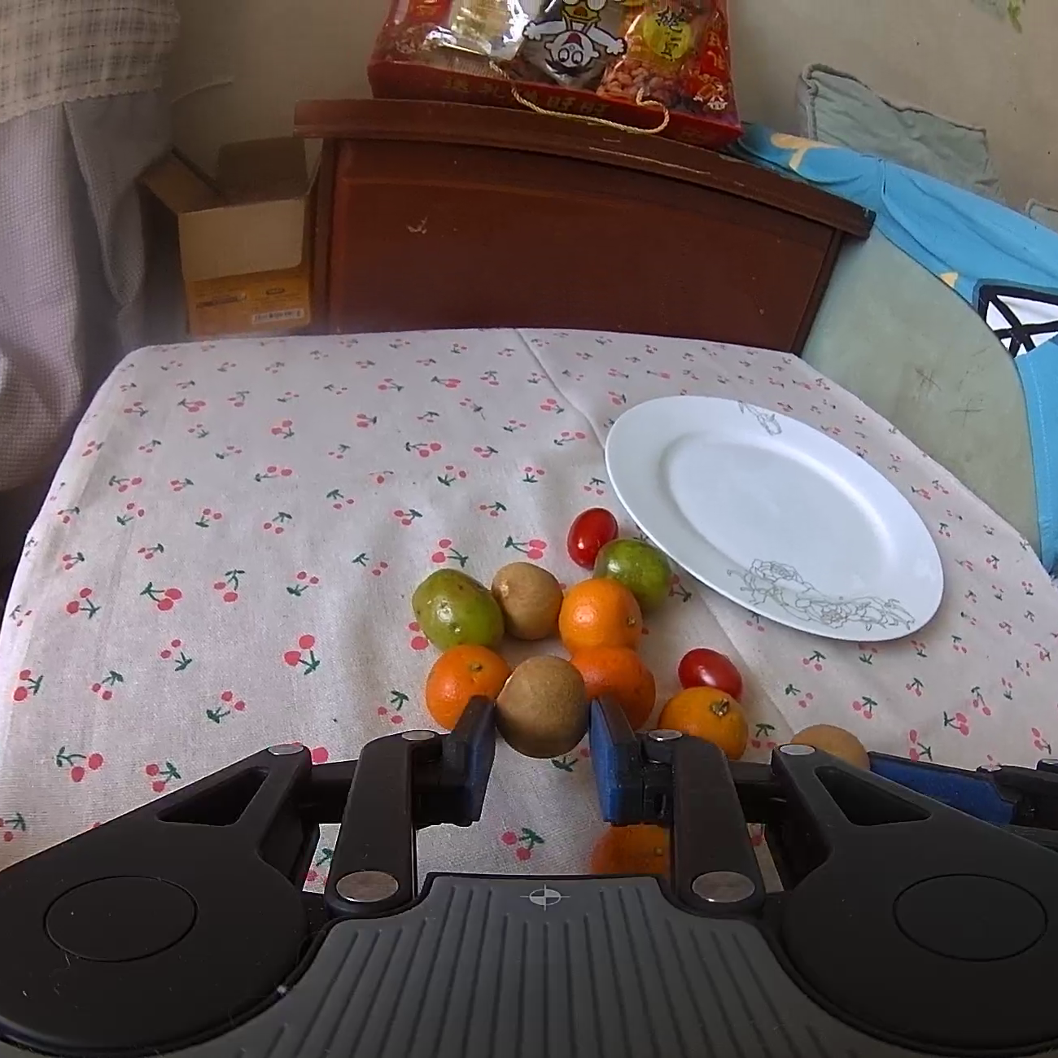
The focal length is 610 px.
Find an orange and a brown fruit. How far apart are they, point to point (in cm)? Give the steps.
Orange: at (471, 670), depth ~ 18.3 cm
Brown fruit: at (544, 696), depth ~ 14.3 cm
Gap in the image plane ~ 2.2 cm
Depth gap = 18.3 - 14.3 = 4.0 cm
Total distance = sqrt(gap in the image plane**2 + depth gap**2) = sqrt(2.2**2 + 4.0**2) = 4.6 cm
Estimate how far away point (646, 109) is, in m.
0.491
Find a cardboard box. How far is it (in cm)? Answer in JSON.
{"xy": [245, 222], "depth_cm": 43.3}
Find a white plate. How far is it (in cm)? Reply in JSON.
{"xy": [765, 509], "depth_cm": 31.7}
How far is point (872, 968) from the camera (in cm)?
4.3
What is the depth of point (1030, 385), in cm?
31.7
